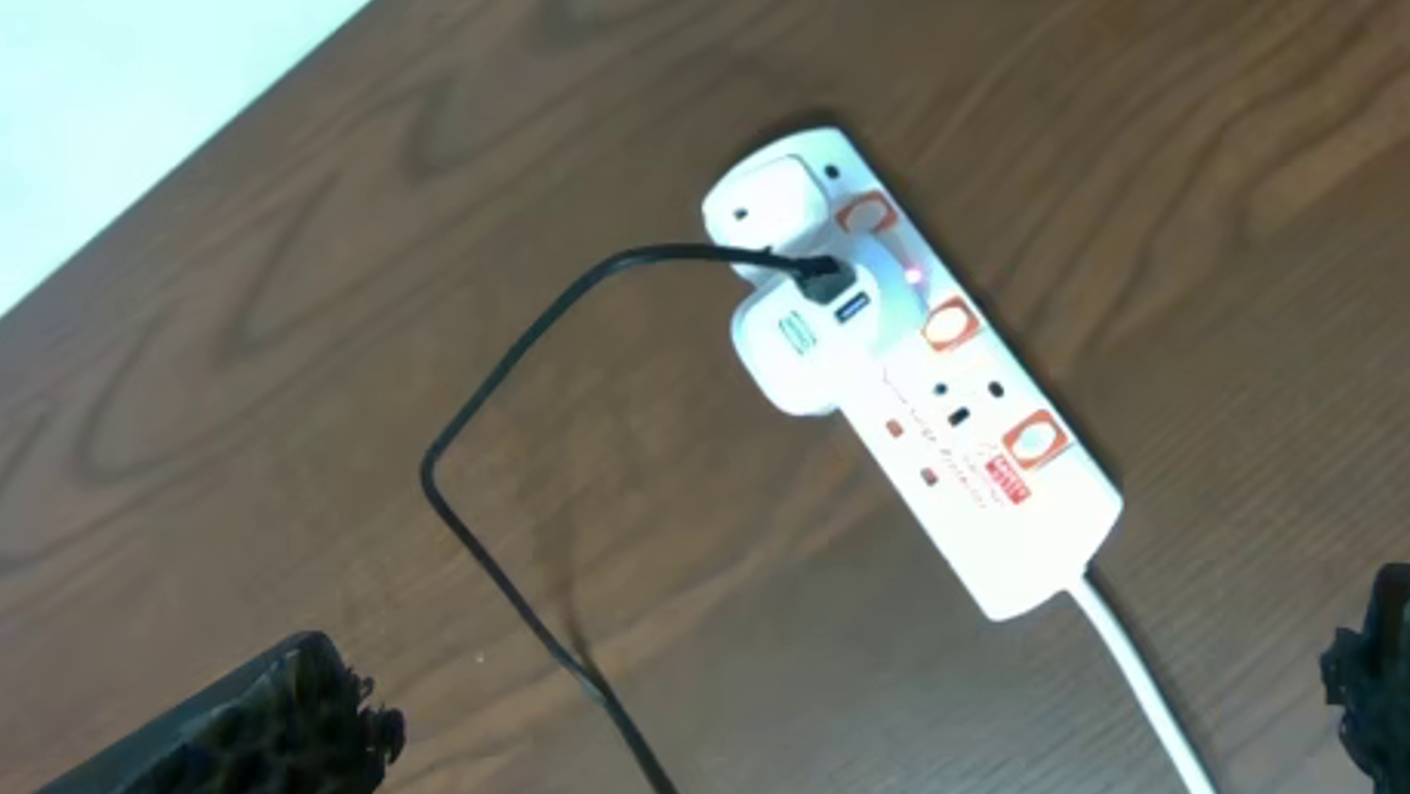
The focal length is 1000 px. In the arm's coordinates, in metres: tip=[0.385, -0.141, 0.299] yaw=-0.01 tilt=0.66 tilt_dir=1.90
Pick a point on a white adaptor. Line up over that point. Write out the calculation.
White adaptor: at (885, 352)
Going straight down, the gripper lands at: (1015, 561)
Offset right in the image ≈ -0.043 m
Offset up in the image ≈ 0.075 m
Image right, in the arm's axes = (cos(yaw), sin(yaw)) = (cos(-0.01), sin(-0.01)) = (1.000, -0.010)
Image up, in the arm's axes = (-sin(yaw), cos(yaw)) = (0.010, 1.000)
Move = offset right × image right + offset up × image up = -0.043 × (1.000, -0.010) + 0.075 × (0.010, 1.000) = (-0.042, 0.075) m
Target = tip + move = (0.385, -0.141) + (-0.042, 0.075) = (0.343, -0.066) m
Length of the move = √((-0.042)² + 0.075²) = 0.086 m
Lined up before the move (within 0.02 m)? 0.086 ≥ 0.02, so no
